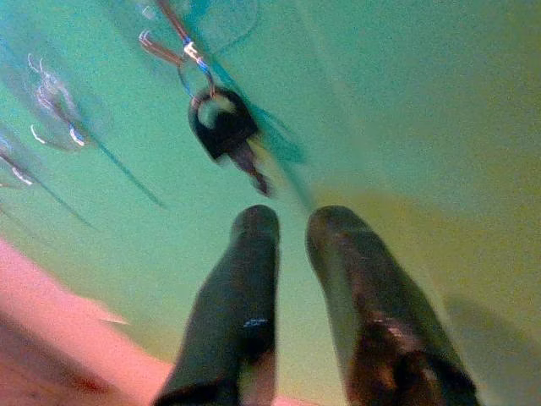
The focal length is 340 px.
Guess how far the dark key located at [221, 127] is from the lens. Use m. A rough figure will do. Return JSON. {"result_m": 0.11}
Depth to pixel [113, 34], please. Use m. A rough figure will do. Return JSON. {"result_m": 0.11}
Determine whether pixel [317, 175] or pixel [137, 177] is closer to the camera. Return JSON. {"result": "pixel [317, 175]"}
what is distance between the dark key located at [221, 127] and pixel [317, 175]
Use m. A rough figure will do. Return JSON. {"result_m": 0.04}
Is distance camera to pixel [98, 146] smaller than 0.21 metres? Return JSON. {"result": true}
